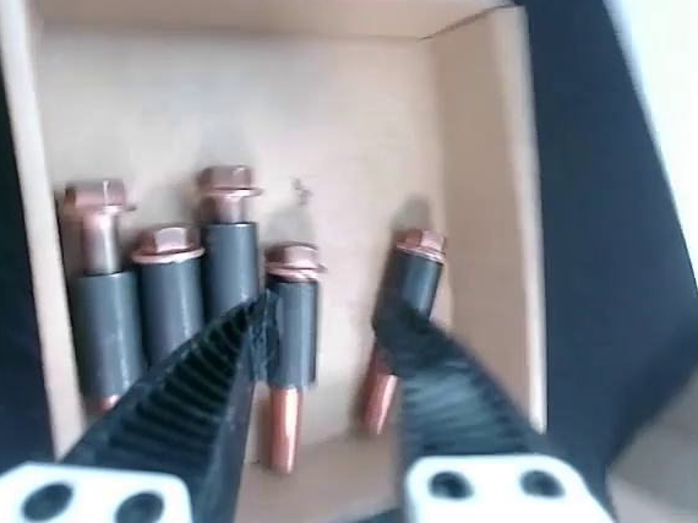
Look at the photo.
is the copper bolt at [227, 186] more than 1 cm across yes
In the photo, is the copper bolt right or left of the box at [371, 93]? left
Up or down in the image: which way must the copper bolt move to reach the box at [371, 93]? up
